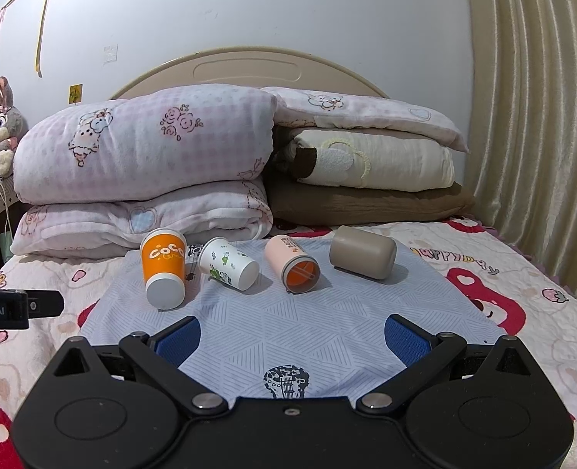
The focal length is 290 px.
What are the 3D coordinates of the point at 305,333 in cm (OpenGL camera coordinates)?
(2.2, -12.7, -35.3)

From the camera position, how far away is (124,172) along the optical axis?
482 millimetres

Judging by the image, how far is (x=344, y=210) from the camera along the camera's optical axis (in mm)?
716

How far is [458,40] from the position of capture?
0.985 m

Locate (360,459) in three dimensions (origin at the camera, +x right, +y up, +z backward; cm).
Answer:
(1.3, -4.0, -3.8)

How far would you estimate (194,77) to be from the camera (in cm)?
89.9

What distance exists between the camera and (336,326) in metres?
0.364

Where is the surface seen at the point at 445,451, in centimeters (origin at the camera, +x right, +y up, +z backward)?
(2.9, -3.9, -3.5)

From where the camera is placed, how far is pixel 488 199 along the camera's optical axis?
3.580 feet

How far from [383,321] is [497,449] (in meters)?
0.365

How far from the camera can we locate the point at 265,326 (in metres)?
0.364

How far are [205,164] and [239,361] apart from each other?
37.3 cm

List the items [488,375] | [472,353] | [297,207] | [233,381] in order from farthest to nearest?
[297,207]
[233,381]
[472,353]
[488,375]

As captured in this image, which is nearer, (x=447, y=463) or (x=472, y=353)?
(x=447, y=463)

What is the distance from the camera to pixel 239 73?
0.922 metres

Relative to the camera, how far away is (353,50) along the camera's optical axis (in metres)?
0.995

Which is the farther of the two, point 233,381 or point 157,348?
point 233,381

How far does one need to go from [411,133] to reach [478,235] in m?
0.358

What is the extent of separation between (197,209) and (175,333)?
18.52 inches

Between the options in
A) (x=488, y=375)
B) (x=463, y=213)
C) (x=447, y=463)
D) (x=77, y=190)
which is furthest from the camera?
(x=463, y=213)

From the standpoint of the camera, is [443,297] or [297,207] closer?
[443,297]

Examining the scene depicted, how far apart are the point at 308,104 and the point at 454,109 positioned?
3.105 feet

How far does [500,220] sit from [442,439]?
1372mm
